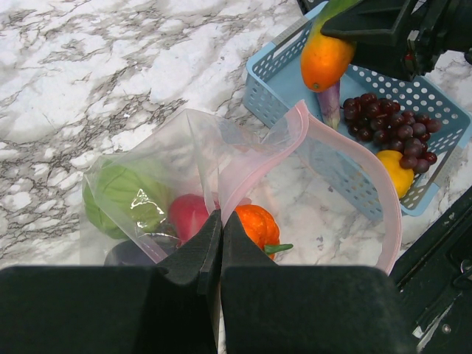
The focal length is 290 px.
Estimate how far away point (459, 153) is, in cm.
40.2
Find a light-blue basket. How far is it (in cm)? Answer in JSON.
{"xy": [273, 64], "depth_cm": 44.4}
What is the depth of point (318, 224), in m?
0.417
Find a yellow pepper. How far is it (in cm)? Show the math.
Position in the image: (402, 177)
Endpoints: (387, 149), (408, 188)
Span in pixels = sqrt((408 - 387)^2 + (188 - 149)^2) = 44 px
Physical span: about 5.9 cm
Depth = focal length * physical span / span in pixels = 290 * 5.9 / 44 = 38.9 cm
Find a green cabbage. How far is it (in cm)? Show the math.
Position in the image: (140, 197)
Endpoints: (83, 188), (163, 219)
Span in pixels = sqrt((163 - 83)^2 + (219 - 188)^2) = 86 px
Physical span: about 10.9 cm
Depth = focal length * physical span / span in pixels = 290 * 10.9 / 86 = 36.8 cm
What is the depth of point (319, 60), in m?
0.302
